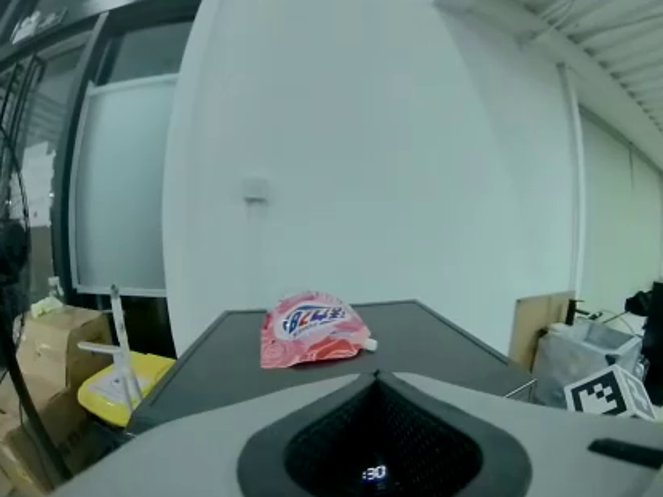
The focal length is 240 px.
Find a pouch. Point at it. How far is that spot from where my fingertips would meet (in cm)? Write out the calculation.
Where the fingertips would meet: pixel (383, 363), depth ≈ 11.0 cm
Pouch: pixel (312, 328), depth ≈ 45.1 cm
Forward = object depth − fingertip depth = 45.1 − 11.0 = 34.1 cm
Right of the fingertips ≈ -11.5 cm
Down from the fingertips ≈ 9.3 cm
Total distance = √(forward² + right² + down²) = √(34.1² + (-11.5)² + 9.3²) = 37.2 cm
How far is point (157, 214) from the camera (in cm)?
103.2
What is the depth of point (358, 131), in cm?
94.1
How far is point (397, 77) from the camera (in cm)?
95.7
